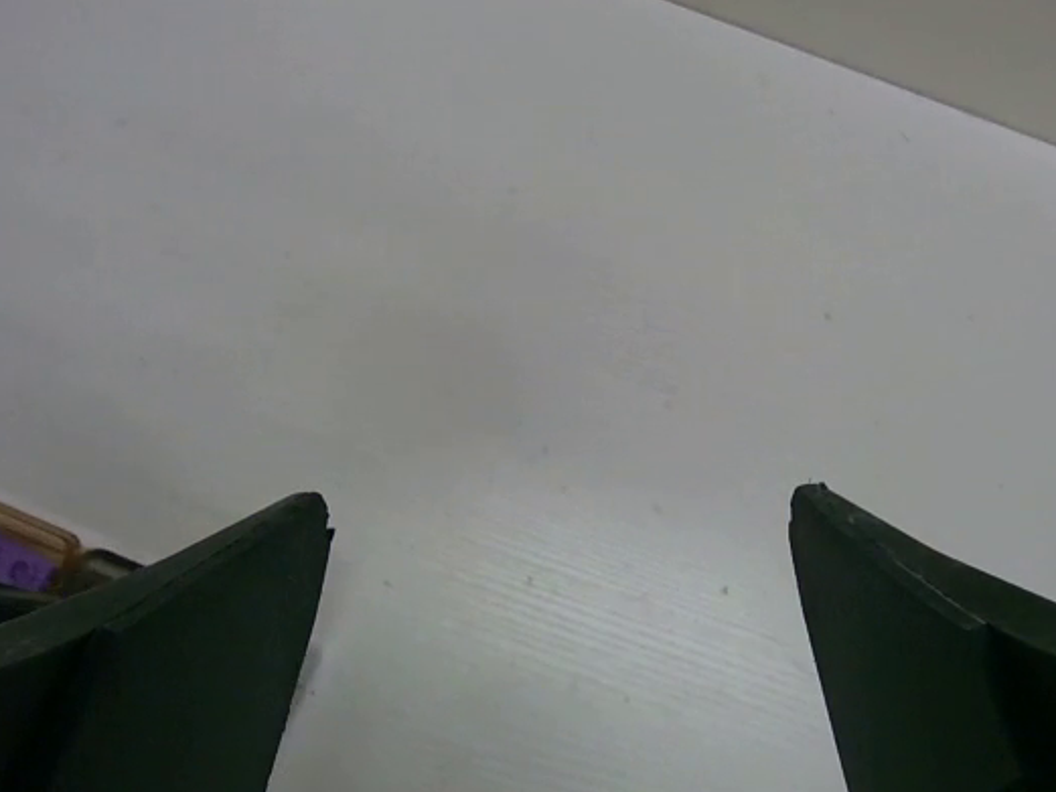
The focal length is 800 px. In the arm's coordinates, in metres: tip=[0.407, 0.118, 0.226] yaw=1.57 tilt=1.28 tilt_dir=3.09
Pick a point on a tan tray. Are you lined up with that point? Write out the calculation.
Tan tray: at (17, 543)
Spot straight below the gripper: (498, 639)
Error right in the picture ≈ -0.182 m
Error up in the picture ≈ 0.028 m
Picture right, in the arm's axes = (cos(yaw), sin(yaw)) = (cos(1.57), sin(1.57)) = (0.001, 1.000)
Picture up, in the arm's axes = (-sin(yaw), cos(yaw)) = (-1.000, 0.001)
Move = error right × picture right + error up × picture up = -0.182 × (0.001, 1.000) + 0.028 × (-1.000, 0.001) = (-0.028, -0.182) m
Goal = tip + move = (0.407, 0.118) + (-0.028, -0.182) = (0.379, -0.064) m
Distance to move = √((-0.028)² + (-0.182)²) = 0.184 m
Lined up (within 0.02 m)? 0.184 ≥ 0.02, so no
